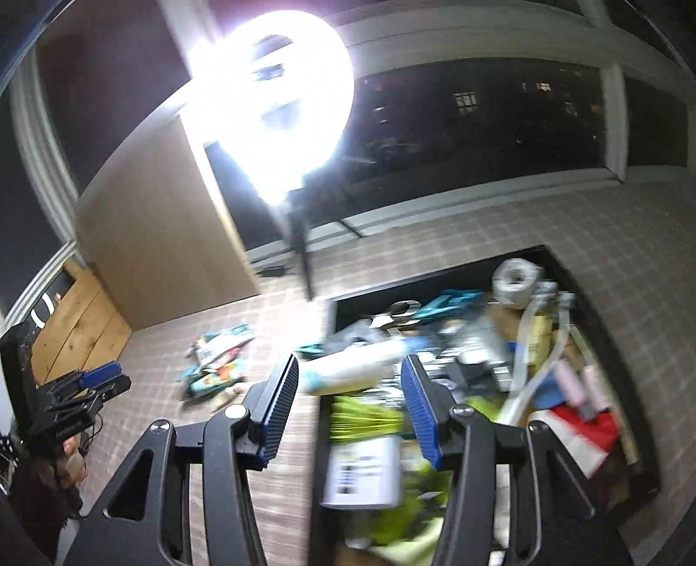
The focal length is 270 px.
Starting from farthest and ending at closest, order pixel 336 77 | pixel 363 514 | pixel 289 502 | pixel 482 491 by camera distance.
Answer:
pixel 336 77, pixel 289 502, pixel 363 514, pixel 482 491

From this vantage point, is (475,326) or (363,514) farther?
(475,326)

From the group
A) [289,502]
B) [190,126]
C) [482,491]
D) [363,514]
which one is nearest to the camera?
[482,491]

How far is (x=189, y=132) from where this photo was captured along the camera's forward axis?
370 millimetres

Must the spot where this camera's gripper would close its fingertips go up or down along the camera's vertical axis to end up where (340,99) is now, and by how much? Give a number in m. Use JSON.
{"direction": "up", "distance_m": 0.304}

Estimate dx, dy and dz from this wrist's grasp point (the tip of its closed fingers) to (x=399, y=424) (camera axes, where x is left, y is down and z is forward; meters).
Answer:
(-0.045, 0.088, 0.093)

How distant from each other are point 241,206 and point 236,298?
0.21 metres

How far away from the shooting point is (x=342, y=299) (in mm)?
363

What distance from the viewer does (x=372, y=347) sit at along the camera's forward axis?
0.908ft

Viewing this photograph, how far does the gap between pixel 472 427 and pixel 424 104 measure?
0.56m

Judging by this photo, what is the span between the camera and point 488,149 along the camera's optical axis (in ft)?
1.53

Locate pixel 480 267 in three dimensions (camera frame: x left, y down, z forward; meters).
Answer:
(-0.172, -0.029, 0.321)

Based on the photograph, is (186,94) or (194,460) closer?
(194,460)

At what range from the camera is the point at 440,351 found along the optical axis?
0.866 ft

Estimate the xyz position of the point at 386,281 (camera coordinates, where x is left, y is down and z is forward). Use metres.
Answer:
(-0.061, -0.014, 0.427)

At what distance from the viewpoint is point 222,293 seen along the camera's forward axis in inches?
21.31

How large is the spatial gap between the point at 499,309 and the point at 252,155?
0.45m

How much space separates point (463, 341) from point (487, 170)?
1.452 feet

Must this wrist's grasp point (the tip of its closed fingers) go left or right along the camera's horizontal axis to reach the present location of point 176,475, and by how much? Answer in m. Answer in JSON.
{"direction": "left", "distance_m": 0.050}

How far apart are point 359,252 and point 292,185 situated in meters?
0.18

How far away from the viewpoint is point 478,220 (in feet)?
1.51

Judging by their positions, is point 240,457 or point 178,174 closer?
point 240,457

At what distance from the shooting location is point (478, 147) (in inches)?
18.46

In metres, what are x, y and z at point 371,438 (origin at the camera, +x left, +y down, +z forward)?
(-0.020, 0.132, 0.212)

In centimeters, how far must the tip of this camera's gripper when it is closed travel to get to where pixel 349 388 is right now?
13.4

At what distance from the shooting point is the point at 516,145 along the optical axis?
44.6 cm

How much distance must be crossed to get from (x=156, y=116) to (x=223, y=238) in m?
0.31
